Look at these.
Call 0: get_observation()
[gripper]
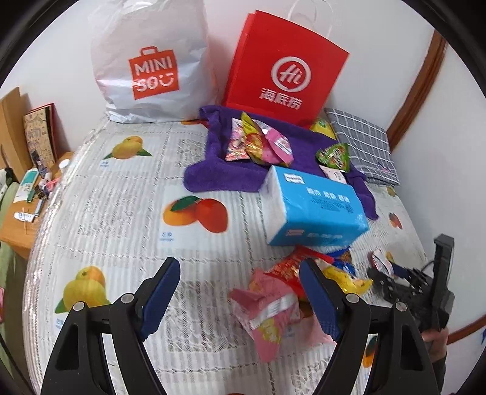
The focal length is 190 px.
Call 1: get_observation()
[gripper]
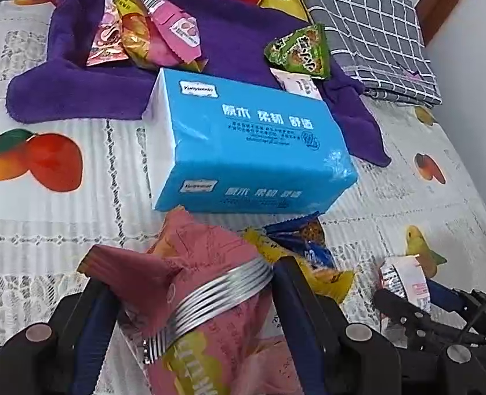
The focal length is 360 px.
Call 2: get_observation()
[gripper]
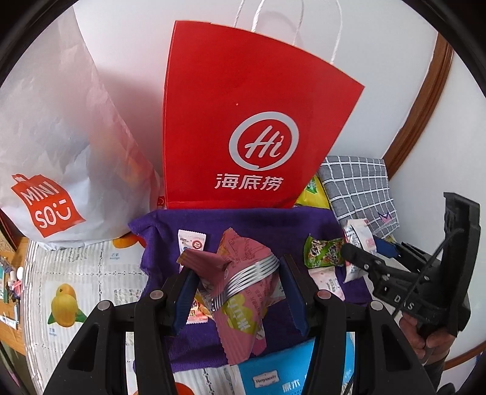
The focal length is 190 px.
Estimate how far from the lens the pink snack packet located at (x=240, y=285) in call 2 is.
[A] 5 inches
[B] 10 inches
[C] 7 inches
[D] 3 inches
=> D
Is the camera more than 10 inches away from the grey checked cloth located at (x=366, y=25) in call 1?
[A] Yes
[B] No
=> A
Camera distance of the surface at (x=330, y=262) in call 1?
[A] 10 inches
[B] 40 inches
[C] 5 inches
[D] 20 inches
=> A
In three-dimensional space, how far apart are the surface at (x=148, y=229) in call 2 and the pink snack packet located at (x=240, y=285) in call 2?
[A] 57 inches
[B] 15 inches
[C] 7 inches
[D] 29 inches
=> C
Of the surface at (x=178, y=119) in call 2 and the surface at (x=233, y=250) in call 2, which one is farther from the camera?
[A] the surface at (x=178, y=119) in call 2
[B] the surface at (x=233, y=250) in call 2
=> A
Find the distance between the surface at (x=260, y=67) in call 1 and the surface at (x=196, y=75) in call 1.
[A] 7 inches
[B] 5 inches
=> A
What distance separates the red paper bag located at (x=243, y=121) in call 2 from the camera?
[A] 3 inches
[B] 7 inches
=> B
